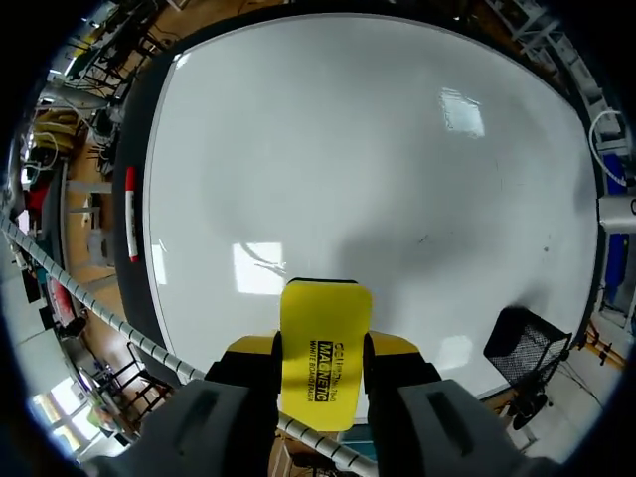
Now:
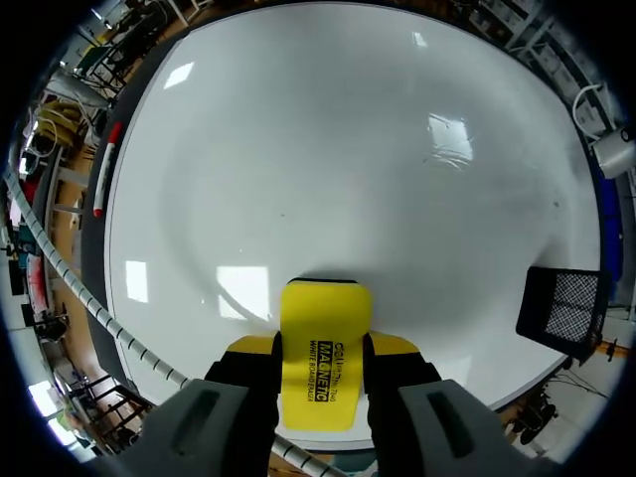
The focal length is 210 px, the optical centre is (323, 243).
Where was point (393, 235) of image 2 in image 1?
[389, 299]
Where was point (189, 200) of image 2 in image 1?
[232, 269]
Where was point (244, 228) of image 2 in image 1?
hidden
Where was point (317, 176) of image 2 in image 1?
[336, 258]
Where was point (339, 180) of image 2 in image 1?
[352, 262]
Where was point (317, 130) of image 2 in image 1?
[335, 215]
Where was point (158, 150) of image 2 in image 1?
[188, 215]
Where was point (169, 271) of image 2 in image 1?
[224, 318]
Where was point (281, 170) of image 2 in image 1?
[308, 252]
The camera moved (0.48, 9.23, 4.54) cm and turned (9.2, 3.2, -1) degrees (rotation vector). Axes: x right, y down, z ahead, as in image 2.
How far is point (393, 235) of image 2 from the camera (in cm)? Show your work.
In image 1: (389, 299)
Lens distortion: small
Without the rotation = (389, 299) rotated by (-9.2, -3.2, 1) degrees = (378, 337)
Parallax in y = 337 - 235 = 102 px
Pixels from centre = 337 - 243 = 94 px
Depth = (focal length · move down - pixels from centre · move ahead) / parallax = (210 · 9.23 - 94 · 4.54) / 102 = (1938.3 - 426.76) / 102 = 1511.54 / 102 = 14.8 cm
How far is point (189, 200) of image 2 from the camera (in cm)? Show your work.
In image 1: (232, 269)
Lens distortion: too large to triangulate
Depth ≈ 14.5 cm
